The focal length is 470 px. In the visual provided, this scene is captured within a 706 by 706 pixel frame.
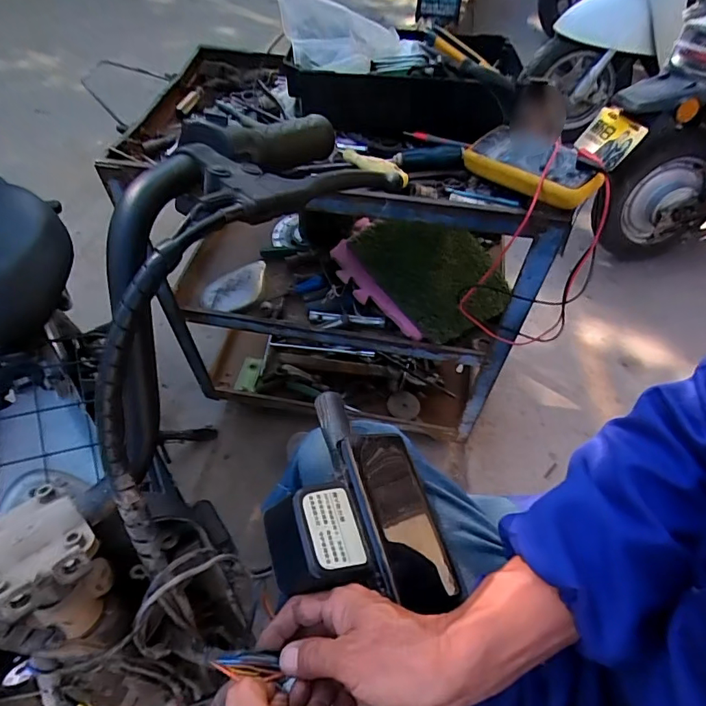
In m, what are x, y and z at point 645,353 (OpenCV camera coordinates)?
(0.797, 0.003, 1.283)

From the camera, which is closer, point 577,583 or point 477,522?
point 577,583

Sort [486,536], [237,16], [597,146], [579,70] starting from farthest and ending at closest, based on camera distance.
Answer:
[237,16], [579,70], [597,146], [486,536]

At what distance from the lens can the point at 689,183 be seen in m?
1.319

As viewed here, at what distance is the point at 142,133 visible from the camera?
0.688 meters

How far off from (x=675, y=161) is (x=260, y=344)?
4.100ft

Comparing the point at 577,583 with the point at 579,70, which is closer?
the point at 577,583

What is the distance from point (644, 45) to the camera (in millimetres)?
1633

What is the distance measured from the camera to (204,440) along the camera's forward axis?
1.136 meters

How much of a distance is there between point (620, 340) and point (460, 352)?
74.5 cm

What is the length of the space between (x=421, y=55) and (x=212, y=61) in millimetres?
376

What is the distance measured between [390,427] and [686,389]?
0.293 meters

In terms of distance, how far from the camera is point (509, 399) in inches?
47.44

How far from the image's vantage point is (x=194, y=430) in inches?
44.51

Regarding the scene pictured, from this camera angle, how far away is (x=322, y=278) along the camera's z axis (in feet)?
3.129

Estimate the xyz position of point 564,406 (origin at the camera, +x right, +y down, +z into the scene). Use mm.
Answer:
(541, 137, 1200)

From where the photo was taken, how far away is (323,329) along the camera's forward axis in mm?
846

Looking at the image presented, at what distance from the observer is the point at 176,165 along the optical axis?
0.908 feet

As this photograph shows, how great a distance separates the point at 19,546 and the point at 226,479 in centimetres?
86.4

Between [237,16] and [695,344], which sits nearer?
[695,344]

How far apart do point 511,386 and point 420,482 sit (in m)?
0.833

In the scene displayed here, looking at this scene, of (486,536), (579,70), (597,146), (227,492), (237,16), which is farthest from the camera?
(237,16)

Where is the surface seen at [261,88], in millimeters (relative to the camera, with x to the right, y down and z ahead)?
(-144, -417, 741)
